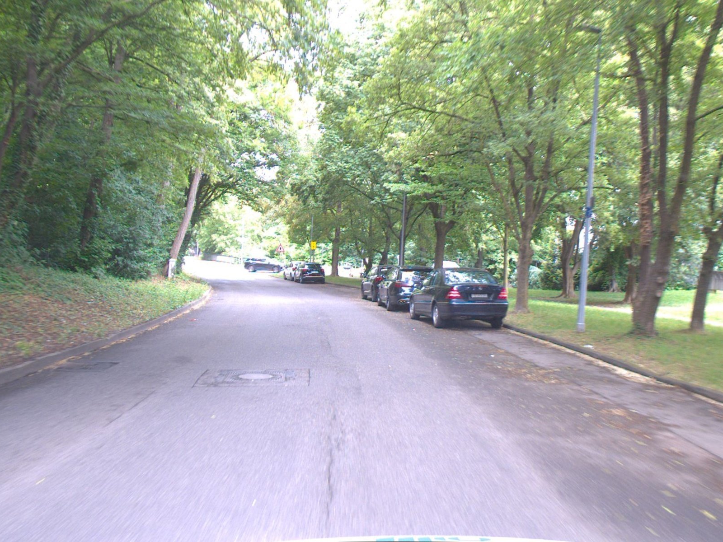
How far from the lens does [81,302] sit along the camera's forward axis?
17193 millimetres

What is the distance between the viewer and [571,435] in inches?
255

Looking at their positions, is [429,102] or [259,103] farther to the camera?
[259,103]

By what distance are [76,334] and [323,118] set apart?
25761mm

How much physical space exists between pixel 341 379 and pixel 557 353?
184 inches

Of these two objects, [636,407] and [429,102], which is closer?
[636,407]

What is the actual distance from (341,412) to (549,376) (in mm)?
3619

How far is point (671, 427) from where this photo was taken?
270 inches

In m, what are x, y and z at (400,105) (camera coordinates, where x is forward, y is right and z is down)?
(19.45, 1.04, -4.23)

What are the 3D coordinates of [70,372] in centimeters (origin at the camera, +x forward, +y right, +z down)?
(1036, -404, 135)

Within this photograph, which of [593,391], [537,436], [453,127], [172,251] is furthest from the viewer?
[172,251]

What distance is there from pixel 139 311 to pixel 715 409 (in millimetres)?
15169

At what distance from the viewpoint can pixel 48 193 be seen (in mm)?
23721

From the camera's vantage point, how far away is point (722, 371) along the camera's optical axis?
9845mm

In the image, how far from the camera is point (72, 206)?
84.6ft

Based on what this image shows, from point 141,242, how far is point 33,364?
21870 millimetres

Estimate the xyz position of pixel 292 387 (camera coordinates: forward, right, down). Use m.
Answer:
(8.95, -0.84, 1.35)

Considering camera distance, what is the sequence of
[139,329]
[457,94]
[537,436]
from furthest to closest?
[139,329] → [457,94] → [537,436]

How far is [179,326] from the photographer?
17988mm

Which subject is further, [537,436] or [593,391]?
[593,391]

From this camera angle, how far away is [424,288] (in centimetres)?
1949

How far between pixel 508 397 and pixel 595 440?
2038mm

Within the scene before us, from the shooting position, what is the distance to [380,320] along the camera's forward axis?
20051 millimetres
